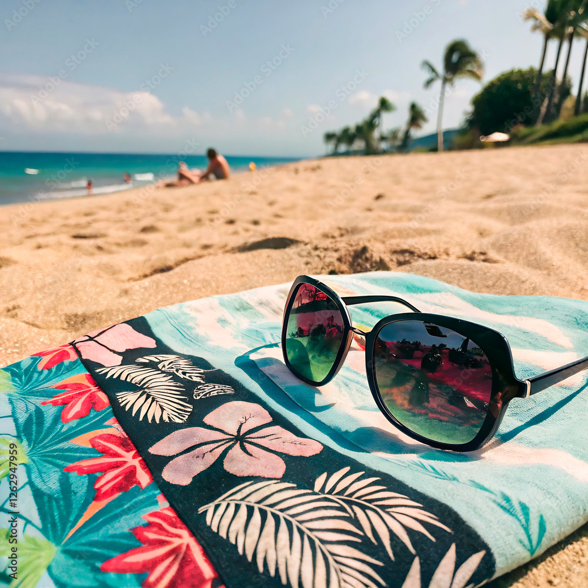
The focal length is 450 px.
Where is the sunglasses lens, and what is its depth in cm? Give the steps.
Position in the image: (433, 380)
Edges: (384, 326), (479, 431)
Size in pixels = sqrt((479 - 384)^2 + (431 - 326)^2) = 142 px
Actual size ≈ 6.8 cm
Distance = focal length * actual size / size in pixels = 450 * 6.8 / 142 = 21.5 cm
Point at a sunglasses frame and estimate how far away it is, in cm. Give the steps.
Position in the image: (458, 325)
Edges: (286, 306), (526, 396)
Size in pixels = sqrt((526 - 286)^2 + (396 - 306)^2) = 256 px
Actual size ≈ 11.5 cm
Distance = focal length * actual size / size in pixels = 450 * 11.5 / 256 = 20.2 cm
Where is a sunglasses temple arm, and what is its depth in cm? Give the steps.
Position in the image: (377, 300)
Edges: (341, 297), (420, 310)
Size in pixels = sqrt((420 - 341)^2 + (310 - 297)^2) = 80 px
Actual size ≈ 5.3 cm
Distance = focal length * actual size / size in pixels = 450 * 5.3 / 80 = 29.8 cm
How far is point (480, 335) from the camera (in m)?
0.201
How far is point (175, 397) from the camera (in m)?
0.233
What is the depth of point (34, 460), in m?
0.192
